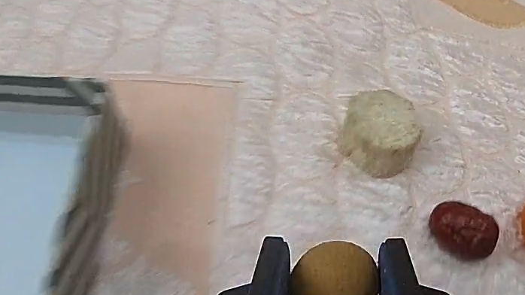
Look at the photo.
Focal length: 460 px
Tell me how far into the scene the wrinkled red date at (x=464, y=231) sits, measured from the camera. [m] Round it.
Roughly 0.16 m
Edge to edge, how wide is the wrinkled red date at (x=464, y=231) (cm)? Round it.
Roughly 2 cm
